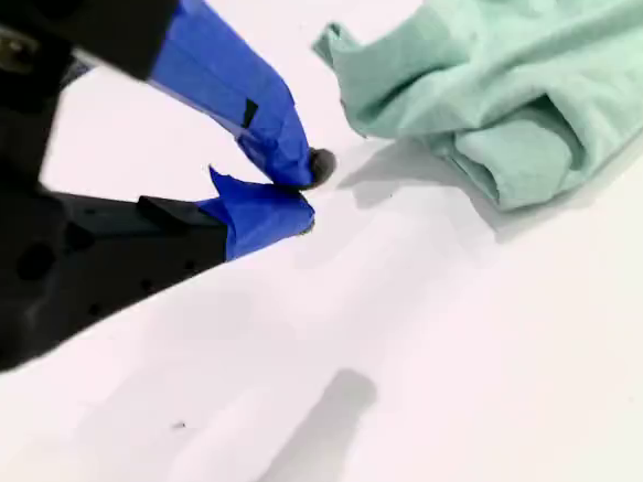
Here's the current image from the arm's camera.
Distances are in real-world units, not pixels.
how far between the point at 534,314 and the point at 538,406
3.2 centimeters

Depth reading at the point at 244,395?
15.6 centimeters

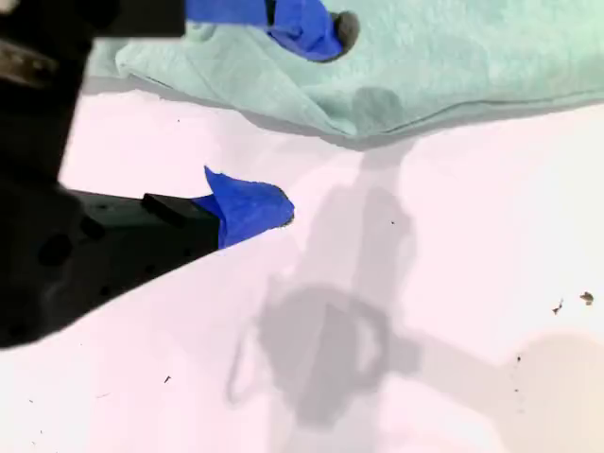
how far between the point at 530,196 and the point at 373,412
7.8 centimeters

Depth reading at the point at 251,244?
15.7 centimeters

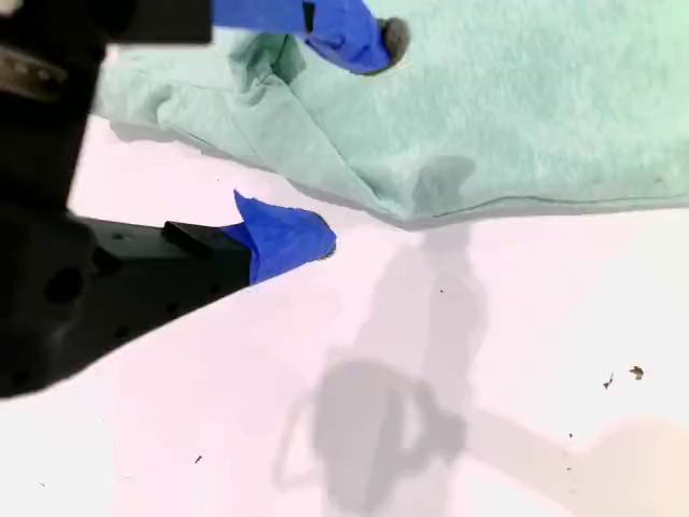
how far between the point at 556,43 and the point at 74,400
30.6 centimeters

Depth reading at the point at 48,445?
26.9 centimeters

